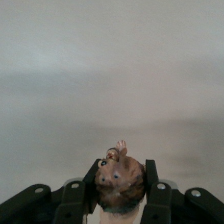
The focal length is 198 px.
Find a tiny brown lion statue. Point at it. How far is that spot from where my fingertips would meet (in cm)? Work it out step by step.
Where the fingertips would meet: at (124, 178), depth ≈ 16.4 cm
Tiny brown lion statue: at (120, 180), depth ≈ 11.6 cm
Forward = object depth - fingertip depth = 11.6 - 16.4 = -4.8 cm
Right of the fingertips ≈ 0.1 cm
Down from the fingertips ≈ -1.7 cm
Total distance = √(forward² + right² + down²) = √((-4.8)² + 0.1² + (-1.7)²) = 5.1 cm
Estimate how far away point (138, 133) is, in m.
0.283
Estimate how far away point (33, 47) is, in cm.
27.3
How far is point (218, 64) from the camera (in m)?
0.252
